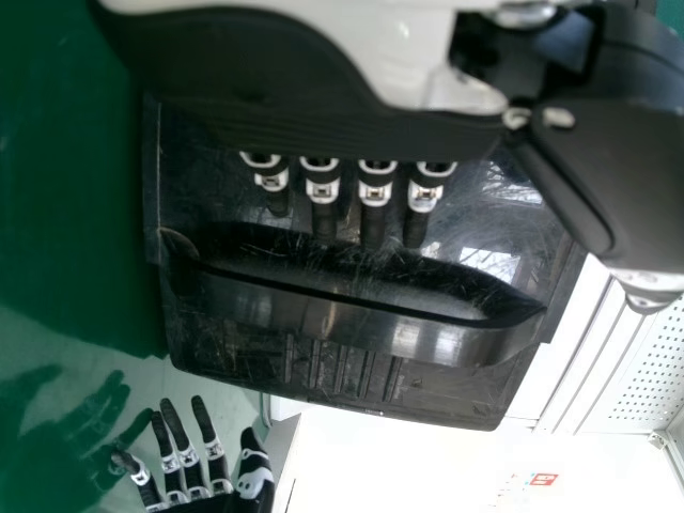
For the handle at [343, 316] and the spot at pixel [492, 450], whose distance to the camera is larger? Answer in a sentence.
Answer:
Out of the handle at [343, 316] and the spot at pixel [492, 450], the one further from the camera is the spot at pixel [492, 450].
Estimate the distance that separates the spot at pixel [3, 196] and the spot at pixel [492, 450]. Answer in a sentence.
Answer:
A string stretched from the spot at pixel [3, 196] to the spot at pixel [492, 450] would measure 81.2 centimetres.
Determine whether the spot at pixel [97, 176] is positioned farther from the camera than the spot at pixel [75, 126].
Answer:
Yes.
depth from camera for the spot at pixel [3, 196]
Answer in a sentence.
Answer:
Looking through the camera, the spot at pixel [3, 196] is about 13.3 centimetres away.
